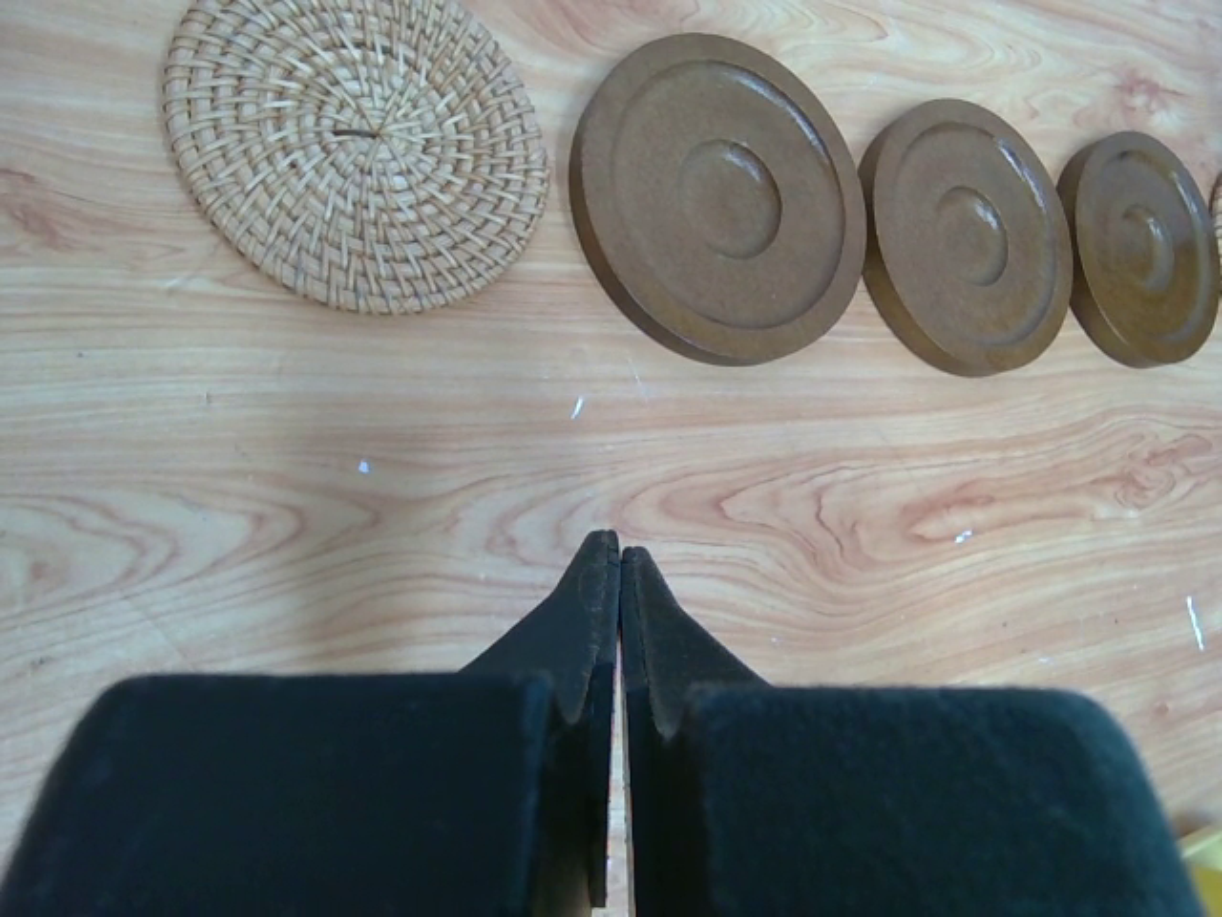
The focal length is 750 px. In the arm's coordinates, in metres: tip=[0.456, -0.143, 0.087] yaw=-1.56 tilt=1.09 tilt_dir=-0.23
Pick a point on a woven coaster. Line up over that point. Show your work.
Woven coaster: pixel (358, 144)
Spot straight below the gripper: (519, 565)
Offset right in the image ≈ -0.054 m
Offset up in the image ≈ 0.112 m
Image right, in the arm's axes = (cos(yaw), sin(yaw)) = (cos(-1.56), sin(-1.56)) = (0.011, -1.000)
Image up, in the arm's axes = (-sin(yaw), cos(yaw)) = (1.000, 0.011)
Move = offset right × image right + offset up × image up = -0.054 × (0.011, -1.000) + 0.112 × (1.000, 0.011) = (0.111, 0.055) m
Target = tip + move = (0.456, -0.143) + (0.111, 0.055) = (0.567, -0.088) m
Length of the move = √(0.111² + 0.055²) = 0.124 m
Lined up before the move (within 0.02 m)? 0.124 ≥ 0.02, so no
